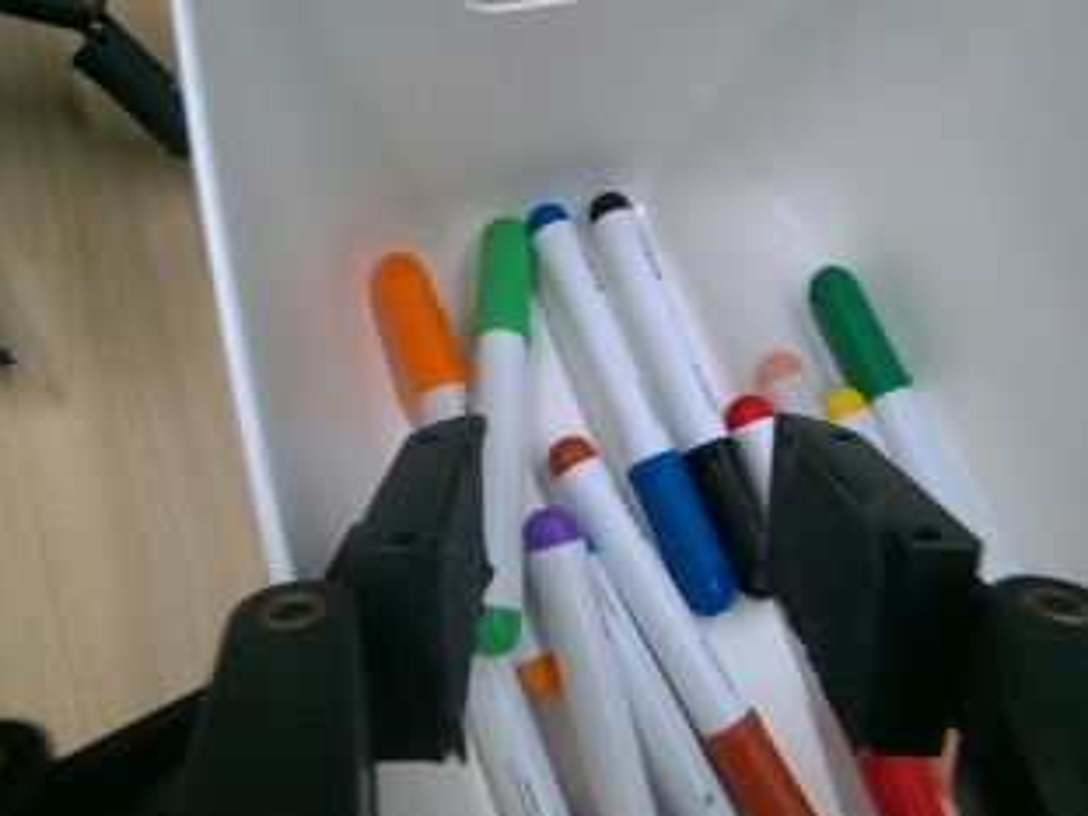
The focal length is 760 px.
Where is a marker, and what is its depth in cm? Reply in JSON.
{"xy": [659, 464], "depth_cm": 21.4}
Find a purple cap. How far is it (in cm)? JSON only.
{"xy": [550, 530], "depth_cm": 20.4}
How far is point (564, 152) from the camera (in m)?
0.227
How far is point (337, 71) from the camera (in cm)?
16.9
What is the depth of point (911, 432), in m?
0.228
